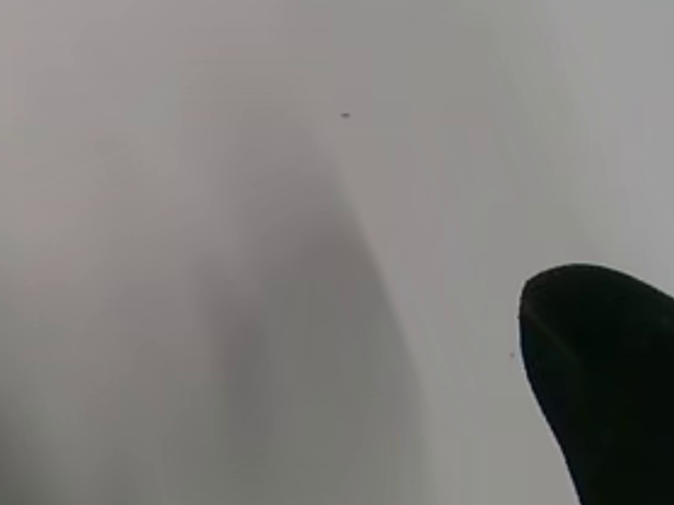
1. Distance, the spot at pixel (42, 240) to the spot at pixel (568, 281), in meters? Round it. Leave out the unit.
0.07
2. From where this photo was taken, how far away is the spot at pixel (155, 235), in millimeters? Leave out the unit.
133
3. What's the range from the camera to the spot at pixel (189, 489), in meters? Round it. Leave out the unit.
0.12
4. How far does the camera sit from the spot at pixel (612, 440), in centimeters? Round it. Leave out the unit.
9
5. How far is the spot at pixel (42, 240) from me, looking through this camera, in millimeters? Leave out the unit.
124
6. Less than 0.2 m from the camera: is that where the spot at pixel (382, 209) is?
Yes
